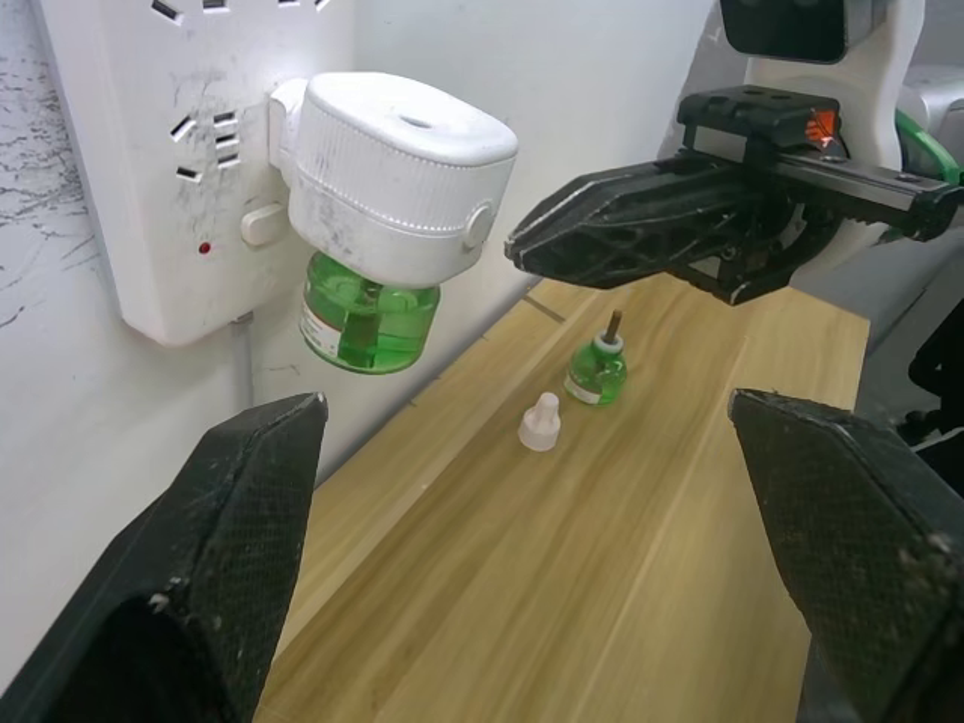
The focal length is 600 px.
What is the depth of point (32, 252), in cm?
16.0
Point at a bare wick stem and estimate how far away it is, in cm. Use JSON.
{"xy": [613, 324], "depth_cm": 42.6}
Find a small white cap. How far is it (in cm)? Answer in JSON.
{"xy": [539, 425], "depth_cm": 40.6}
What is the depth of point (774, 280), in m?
0.185
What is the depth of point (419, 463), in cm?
39.5
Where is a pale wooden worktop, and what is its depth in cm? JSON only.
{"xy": [601, 573], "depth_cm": 35.4}
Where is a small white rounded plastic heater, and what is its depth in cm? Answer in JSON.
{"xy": [395, 176], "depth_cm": 14.4}
